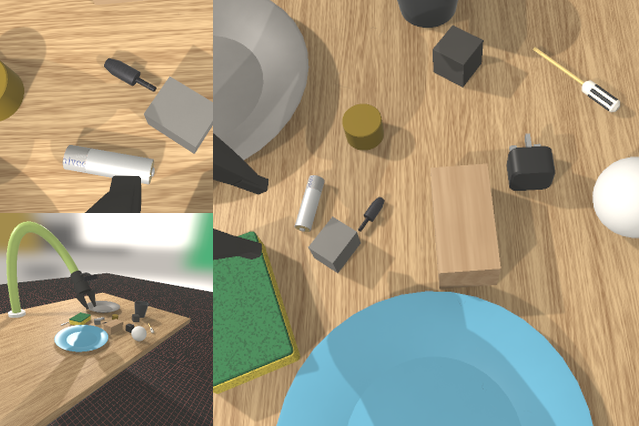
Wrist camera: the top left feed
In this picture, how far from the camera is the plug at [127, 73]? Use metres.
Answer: 0.227 metres
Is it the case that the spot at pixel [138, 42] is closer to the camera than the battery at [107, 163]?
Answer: Nope
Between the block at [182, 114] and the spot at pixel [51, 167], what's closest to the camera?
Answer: The block at [182, 114]
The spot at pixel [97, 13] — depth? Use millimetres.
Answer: 254 millimetres
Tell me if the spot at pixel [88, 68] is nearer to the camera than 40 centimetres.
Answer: Yep
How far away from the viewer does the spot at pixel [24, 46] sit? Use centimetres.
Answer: 25.7 centimetres
